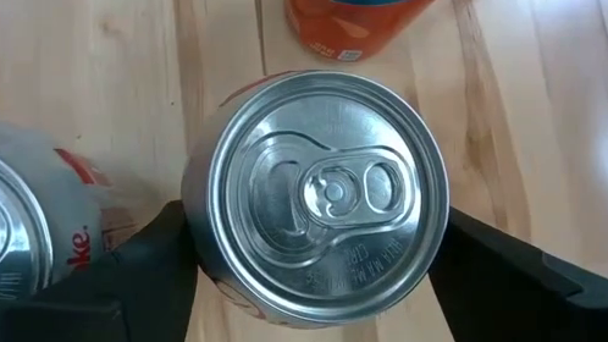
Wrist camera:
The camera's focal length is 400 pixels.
Please give the horizontal and the vertical move that line up the jaws with the silver can at column 316, row 193. Give it in centimeters.
Answer: Left by 0.4 centimeters, up by 1.9 centimeters
Distance of the silver can at column 316, row 193 from the lens?
(A) 31.4 centimeters (B) 61.0 centimeters (C) 8.4 centimeters (D) 16.2 centimeters
Answer: C
